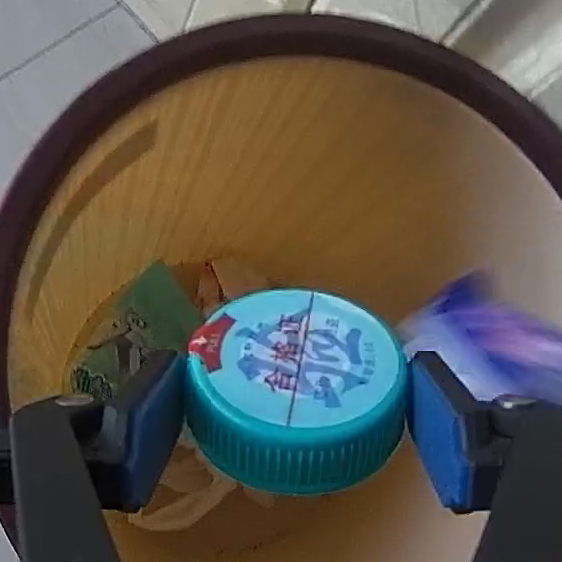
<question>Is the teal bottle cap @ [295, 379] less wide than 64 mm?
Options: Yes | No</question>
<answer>Yes</answer>
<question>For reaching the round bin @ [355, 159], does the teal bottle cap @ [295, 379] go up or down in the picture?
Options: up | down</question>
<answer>up</answer>
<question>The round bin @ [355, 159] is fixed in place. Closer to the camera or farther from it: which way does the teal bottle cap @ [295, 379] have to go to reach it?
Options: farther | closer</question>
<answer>farther</answer>
